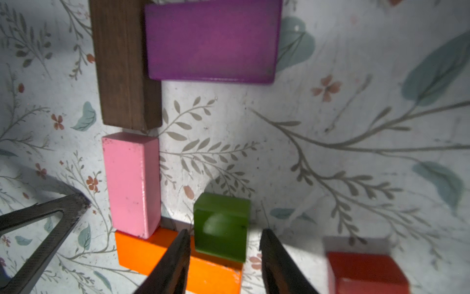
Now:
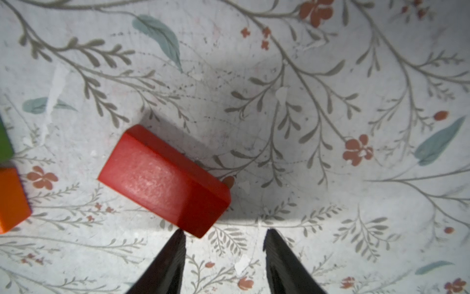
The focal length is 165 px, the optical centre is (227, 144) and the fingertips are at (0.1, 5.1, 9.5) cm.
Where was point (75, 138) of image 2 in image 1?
[304, 243]
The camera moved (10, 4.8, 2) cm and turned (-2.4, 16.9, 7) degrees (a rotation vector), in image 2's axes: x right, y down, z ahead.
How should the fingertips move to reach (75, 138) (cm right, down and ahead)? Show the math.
Same point in image 1: (304, 243)
Lens distortion: small
Corrected for the turn = (304, 243) rotated by (2.4, -16.9, -7) degrees = (259, 219)
Disparity in x = 259 - 75 = 184 px
Pixels from centre = 259 - 227 = 32 px
Depth = (focal length * move right - pixels from centre * move ahead) / disparity = (165 * 10 - 32 * 2) / 184 = (1650 - 64) / 184 = 1586 / 184 = 8.6 cm
Right of the camera = (x - centre x) * depth / focal length = (75 - 227) * 8.6 / 165 = -7.9 cm
Down from the camera = (y - centre y) * depth / focal length = (138 - 144) * 8.6 / 165 = -0.3 cm
Offset = (right, down, depth) - fingertips = (-7.9, -0.3, 8.6) - (0.1, 5.1, 9.5) = (-8.0, -5.4, -0.9) cm
Would the fingertips close on that exact spot? no
